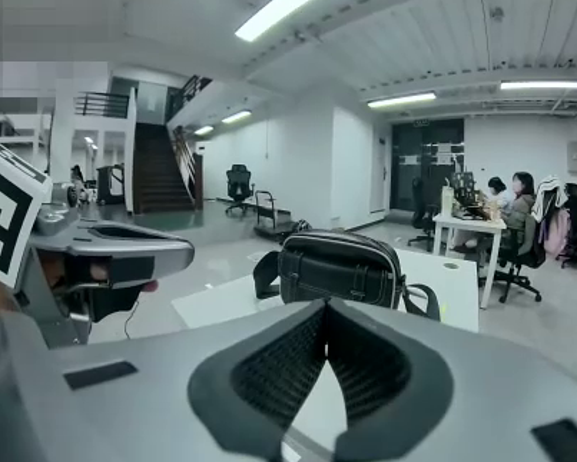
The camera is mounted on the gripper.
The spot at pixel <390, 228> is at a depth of 4.3m.
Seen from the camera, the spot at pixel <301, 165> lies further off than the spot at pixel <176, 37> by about 1.9m.
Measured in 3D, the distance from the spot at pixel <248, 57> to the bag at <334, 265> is 3.5m.
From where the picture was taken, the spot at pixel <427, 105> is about 3.3m away.
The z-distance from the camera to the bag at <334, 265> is 0.4m.
